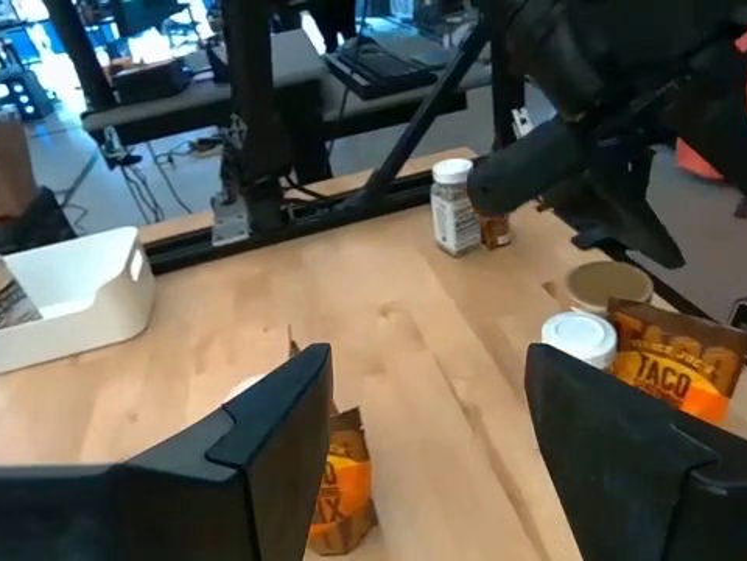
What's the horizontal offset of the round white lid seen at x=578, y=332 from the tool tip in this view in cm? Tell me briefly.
Probably 11.2 centimeters right.

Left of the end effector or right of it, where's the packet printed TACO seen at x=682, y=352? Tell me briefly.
Right for the packet printed TACO seen at x=682, y=352.

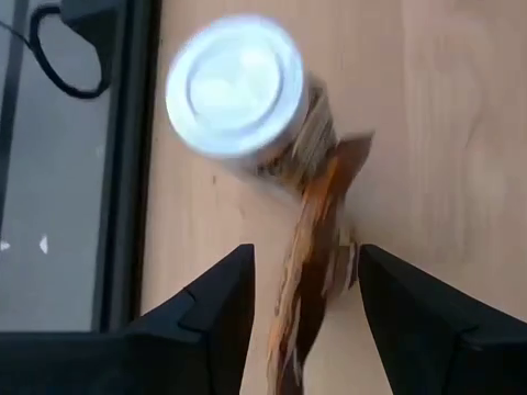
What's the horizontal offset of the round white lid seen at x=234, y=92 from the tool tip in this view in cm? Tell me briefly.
Probably 2.3 centimeters left.

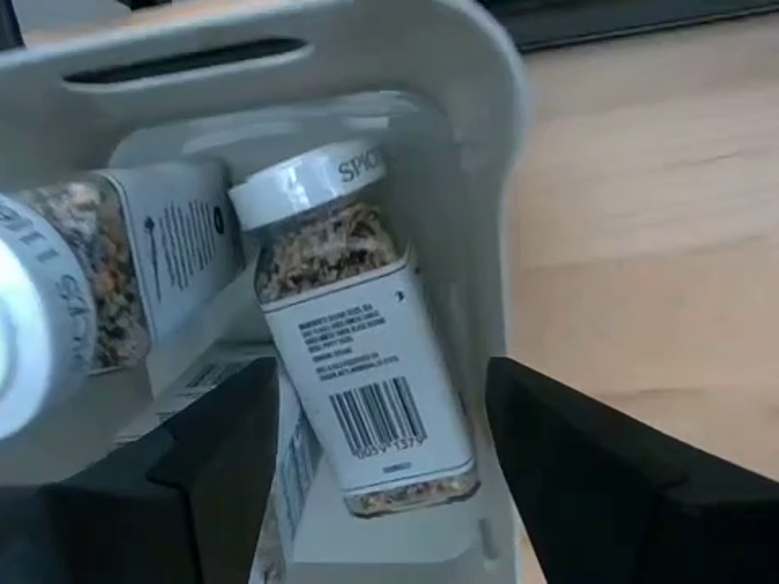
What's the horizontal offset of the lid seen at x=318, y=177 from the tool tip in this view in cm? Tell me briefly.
Probably 1.4 centimeters left.

